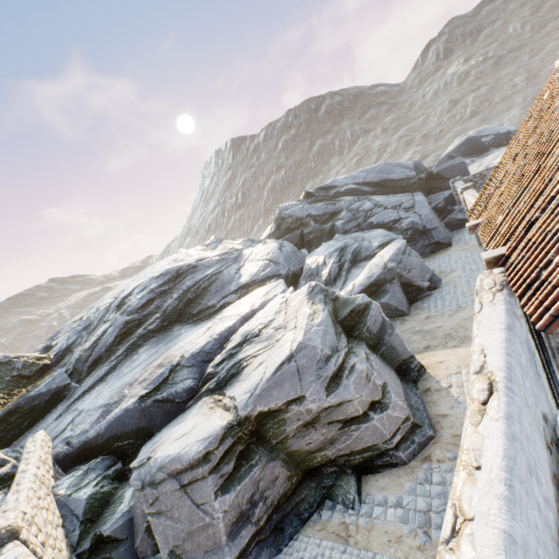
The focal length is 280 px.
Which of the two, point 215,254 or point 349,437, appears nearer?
point 349,437

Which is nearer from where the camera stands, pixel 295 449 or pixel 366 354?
pixel 295 449

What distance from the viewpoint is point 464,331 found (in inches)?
344

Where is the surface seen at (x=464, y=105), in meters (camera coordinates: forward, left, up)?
(59.09, -39.06, 36.84)

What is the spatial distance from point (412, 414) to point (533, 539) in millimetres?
4459

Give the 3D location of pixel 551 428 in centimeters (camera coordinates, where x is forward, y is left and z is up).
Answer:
(396, -386, -211)

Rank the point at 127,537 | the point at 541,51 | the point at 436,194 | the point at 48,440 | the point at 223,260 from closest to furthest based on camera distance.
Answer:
the point at 127,537 → the point at 48,440 → the point at 223,260 → the point at 436,194 → the point at 541,51

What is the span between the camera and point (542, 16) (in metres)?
68.7

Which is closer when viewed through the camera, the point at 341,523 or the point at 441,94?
the point at 341,523

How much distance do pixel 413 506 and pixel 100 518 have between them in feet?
23.2

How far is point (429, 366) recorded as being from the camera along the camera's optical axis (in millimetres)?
8008

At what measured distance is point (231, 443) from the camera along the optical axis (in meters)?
5.47

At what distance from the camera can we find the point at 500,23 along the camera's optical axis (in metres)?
78.9

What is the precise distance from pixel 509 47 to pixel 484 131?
68.1m

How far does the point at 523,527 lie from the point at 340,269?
12538 mm

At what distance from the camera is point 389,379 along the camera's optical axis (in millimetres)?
6289

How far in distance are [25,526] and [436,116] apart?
270 ft

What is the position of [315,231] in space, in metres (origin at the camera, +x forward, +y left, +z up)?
(21.14, -2.74, 3.60)

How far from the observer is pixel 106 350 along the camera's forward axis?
12.8m

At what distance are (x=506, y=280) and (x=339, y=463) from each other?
4.74 meters

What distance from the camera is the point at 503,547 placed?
1.70 metres

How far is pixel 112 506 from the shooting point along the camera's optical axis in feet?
22.9

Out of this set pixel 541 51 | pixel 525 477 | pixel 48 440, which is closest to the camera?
pixel 525 477
